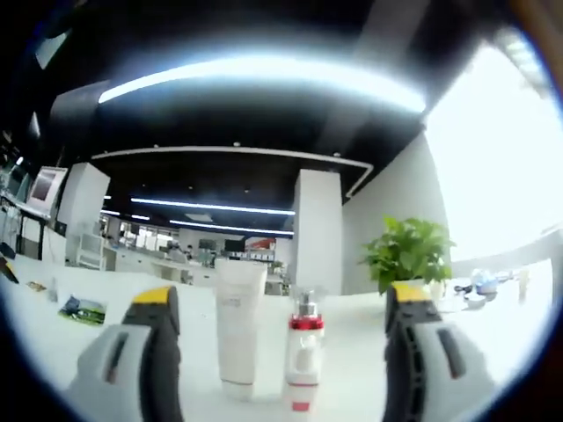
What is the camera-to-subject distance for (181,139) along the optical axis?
2.587 metres

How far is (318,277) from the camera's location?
2.665 meters

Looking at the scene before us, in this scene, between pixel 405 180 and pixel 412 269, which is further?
pixel 405 180

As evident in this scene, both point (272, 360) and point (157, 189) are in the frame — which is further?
point (157, 189)

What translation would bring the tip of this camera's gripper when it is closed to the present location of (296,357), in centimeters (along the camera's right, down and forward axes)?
(0.1, 6.9, -1.1)

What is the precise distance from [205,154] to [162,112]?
1112 mm

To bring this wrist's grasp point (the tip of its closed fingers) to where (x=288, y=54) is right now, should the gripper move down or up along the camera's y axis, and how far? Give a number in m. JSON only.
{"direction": "up", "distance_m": 1.572}

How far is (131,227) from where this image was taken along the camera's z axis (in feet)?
13.892

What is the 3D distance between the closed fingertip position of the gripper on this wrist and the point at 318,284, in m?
2.796

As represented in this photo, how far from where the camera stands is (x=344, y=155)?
9.024 feet

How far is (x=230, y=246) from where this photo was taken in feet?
16.032

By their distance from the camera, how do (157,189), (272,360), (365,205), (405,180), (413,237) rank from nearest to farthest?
1. (272,360)
2. (413,237)
3. (405,180)
4. (365,205)
5. (157,189)

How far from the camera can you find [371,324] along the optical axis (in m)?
0.442

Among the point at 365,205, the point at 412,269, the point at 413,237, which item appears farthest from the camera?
the point at 365,205

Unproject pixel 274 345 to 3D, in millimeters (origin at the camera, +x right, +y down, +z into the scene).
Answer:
(-15, 315, 338)

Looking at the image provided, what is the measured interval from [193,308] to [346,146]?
8.962ft

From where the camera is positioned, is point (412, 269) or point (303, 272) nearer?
point (412, 269)

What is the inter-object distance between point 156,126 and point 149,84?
92.9 cm

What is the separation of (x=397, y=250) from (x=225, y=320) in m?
0.559

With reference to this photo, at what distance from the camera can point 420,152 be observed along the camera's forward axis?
184.7cm

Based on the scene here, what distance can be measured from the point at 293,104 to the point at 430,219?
7.057 ft

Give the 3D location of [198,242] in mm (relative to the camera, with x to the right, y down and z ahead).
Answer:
(-2338, 972, 4816)

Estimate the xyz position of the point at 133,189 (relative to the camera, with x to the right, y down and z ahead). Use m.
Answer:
(-4.249, -0.535, 4.052)

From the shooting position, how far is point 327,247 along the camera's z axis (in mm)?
2831

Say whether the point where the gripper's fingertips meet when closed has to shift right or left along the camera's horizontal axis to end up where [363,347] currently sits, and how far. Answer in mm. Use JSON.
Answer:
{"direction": "right", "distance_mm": 172}

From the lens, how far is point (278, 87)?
1.776 m

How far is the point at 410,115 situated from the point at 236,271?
2.657 meters
